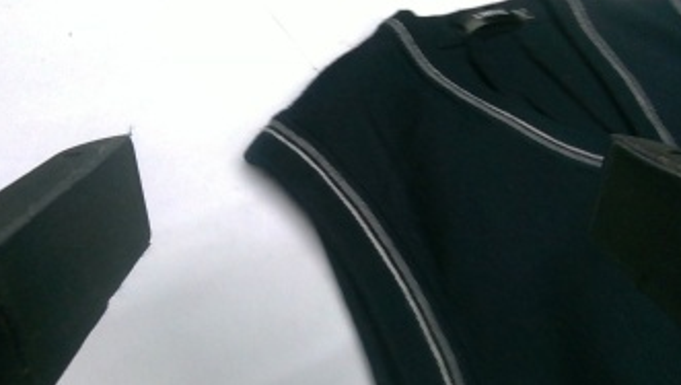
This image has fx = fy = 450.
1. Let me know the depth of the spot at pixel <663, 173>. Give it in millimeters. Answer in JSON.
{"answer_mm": 73}
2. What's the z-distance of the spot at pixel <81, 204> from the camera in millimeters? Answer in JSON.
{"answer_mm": 70}
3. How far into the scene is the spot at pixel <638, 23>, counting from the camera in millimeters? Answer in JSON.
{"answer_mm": 346}
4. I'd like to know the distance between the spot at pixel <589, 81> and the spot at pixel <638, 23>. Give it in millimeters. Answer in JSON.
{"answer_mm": 115}
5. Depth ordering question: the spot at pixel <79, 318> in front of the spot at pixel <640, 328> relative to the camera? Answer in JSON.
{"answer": true}
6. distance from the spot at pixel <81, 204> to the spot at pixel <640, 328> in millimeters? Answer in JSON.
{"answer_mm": 204}
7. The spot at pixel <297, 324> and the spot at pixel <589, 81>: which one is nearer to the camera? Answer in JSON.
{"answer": "spot at pixel <297, 324>"}
